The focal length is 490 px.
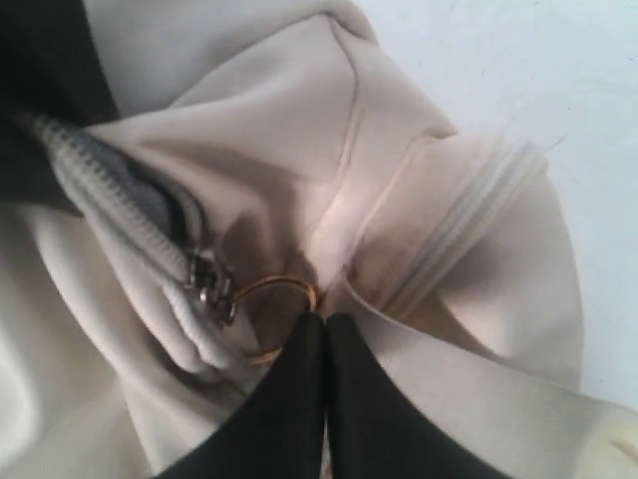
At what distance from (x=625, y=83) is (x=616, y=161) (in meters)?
0.042

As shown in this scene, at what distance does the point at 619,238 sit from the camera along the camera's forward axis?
22.6 centimetres

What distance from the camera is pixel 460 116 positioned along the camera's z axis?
259 millimetres

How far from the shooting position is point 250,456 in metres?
0.063

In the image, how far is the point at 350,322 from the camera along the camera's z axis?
10.8 cm

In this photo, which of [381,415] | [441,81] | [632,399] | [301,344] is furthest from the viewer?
[441,81]

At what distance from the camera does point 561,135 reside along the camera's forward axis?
0.245m

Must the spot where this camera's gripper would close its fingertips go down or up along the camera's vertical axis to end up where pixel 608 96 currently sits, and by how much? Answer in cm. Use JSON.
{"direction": "up", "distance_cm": 9.2}

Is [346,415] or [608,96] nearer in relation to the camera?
[346,415]

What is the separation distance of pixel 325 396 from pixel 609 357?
175mm

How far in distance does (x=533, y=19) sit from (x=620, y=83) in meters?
0.055

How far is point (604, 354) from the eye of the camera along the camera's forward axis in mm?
215

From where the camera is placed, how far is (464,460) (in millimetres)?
63

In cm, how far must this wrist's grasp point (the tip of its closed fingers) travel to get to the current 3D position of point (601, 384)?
15.6

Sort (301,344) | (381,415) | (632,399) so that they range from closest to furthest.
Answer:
(381,415) → (301,344) → (632,399)

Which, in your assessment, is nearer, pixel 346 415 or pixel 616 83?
pixel 346 415

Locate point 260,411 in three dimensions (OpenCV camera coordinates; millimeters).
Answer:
(-9, 30, 75)

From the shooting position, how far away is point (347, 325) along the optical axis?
0.350 feet

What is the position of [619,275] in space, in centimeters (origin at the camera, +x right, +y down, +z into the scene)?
(13.5, 2.6, 22.2)

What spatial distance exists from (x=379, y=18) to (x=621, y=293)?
0.192 meters

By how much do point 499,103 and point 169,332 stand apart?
0.683 feet

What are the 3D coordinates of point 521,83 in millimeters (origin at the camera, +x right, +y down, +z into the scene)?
(106, -69, 256)

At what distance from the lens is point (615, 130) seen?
9.46 inches

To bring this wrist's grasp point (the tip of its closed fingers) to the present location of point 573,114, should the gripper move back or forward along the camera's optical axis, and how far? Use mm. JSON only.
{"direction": "forward", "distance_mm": 127}

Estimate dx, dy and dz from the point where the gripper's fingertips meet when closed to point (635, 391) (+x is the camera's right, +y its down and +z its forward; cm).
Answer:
(13.2, 4.1, 8.8)

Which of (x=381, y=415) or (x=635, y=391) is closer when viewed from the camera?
(x=381, y=415)
